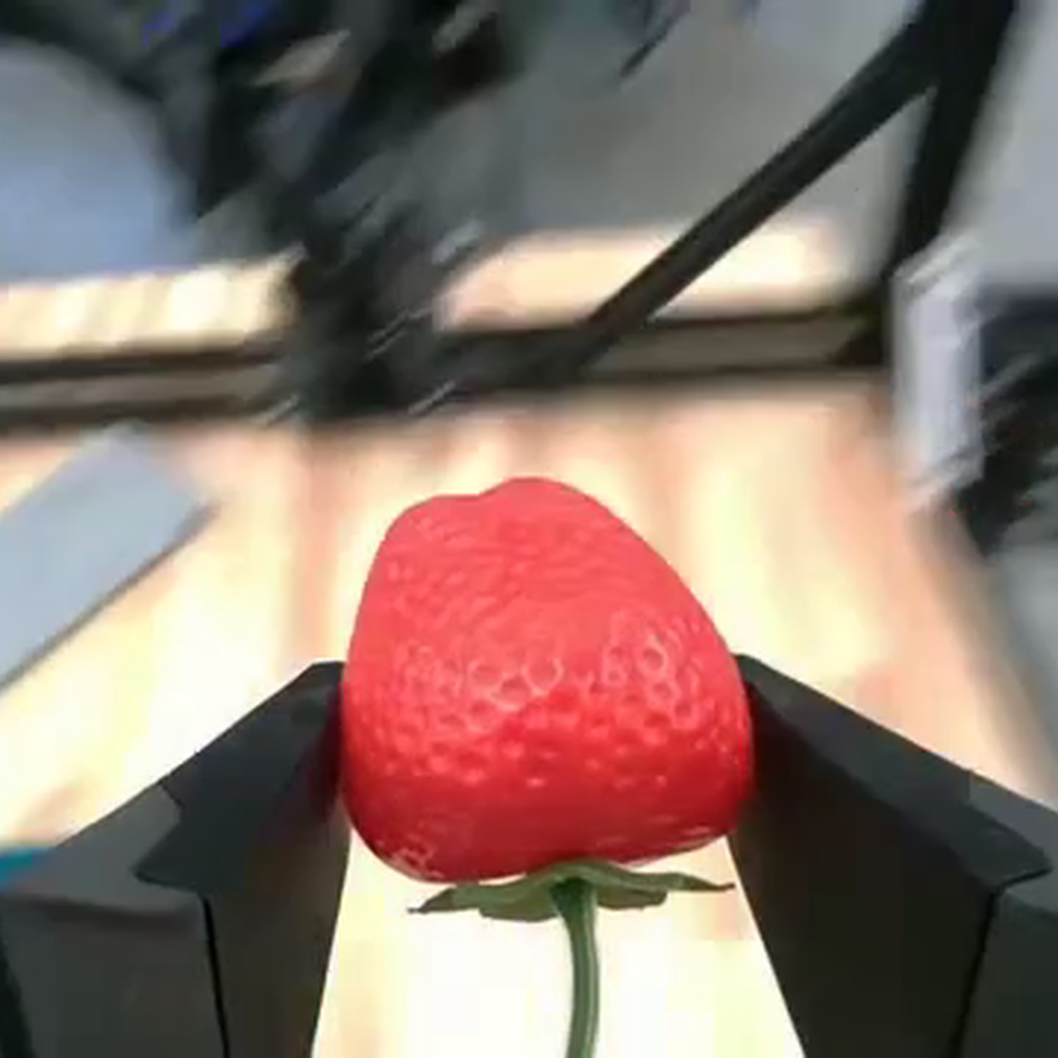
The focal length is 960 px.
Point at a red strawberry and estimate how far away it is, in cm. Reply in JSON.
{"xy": [542, 683], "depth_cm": 8.7}
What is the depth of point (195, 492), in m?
0.644
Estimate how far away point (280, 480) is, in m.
0.656
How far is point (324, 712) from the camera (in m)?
0.090
